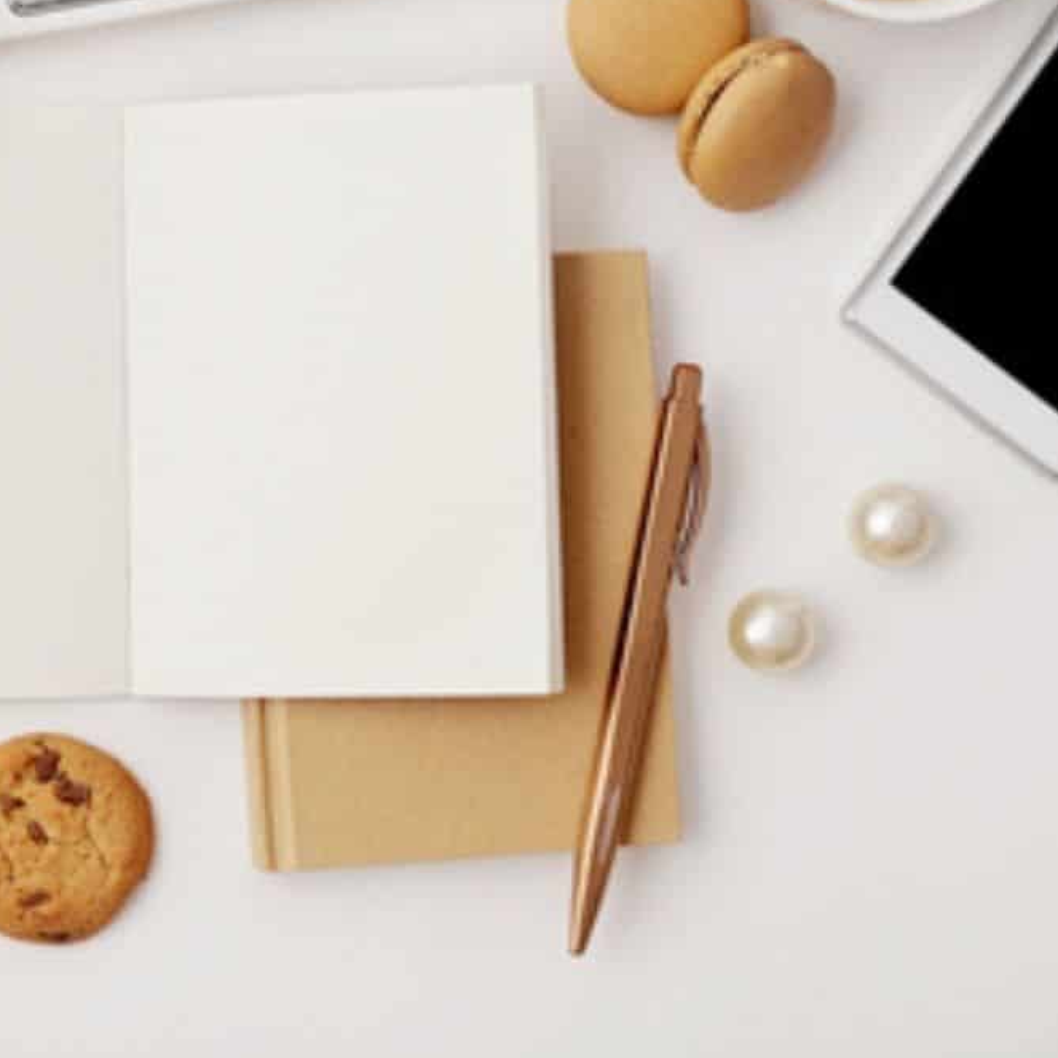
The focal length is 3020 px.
How far apart are the open blank notebook @ <134, 401> and the notebook right page @ <343, 398> in real space, point to point?
A) 0.9 inches
B) 2.0 inches
Answer: B)
Estimate the camera's range to the brown notebook cover.
A) 28.5 inches
B) 48.8 inches
Answer: A)
please estimate depth for the open blank notebook @ <134, 401>
A) 28.6 inches
B) 45.7 inches
C) 72.8 inches
Answer: A)
